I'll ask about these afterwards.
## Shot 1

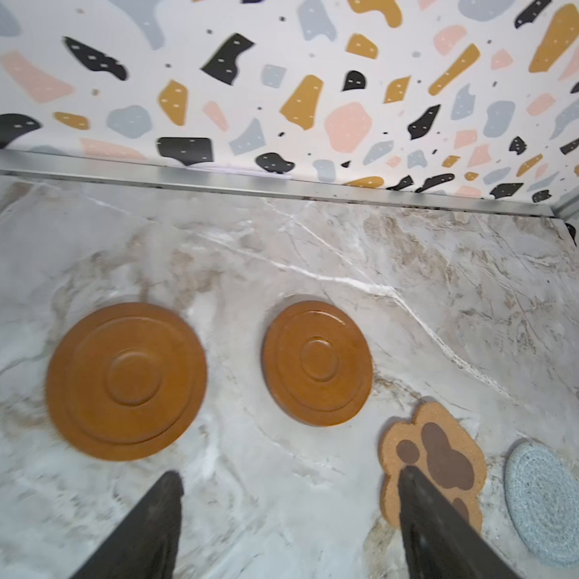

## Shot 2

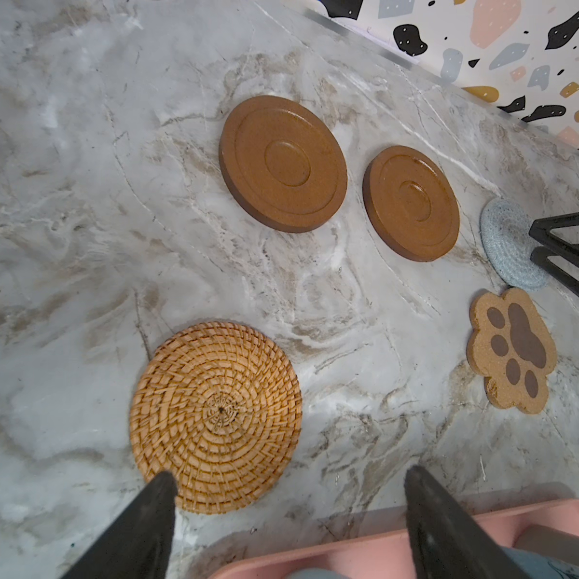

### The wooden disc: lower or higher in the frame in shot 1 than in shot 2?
lower

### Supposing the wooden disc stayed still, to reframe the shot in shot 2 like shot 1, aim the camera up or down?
up

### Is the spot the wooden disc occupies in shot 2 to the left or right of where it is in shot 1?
right

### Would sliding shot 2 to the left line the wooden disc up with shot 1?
yes

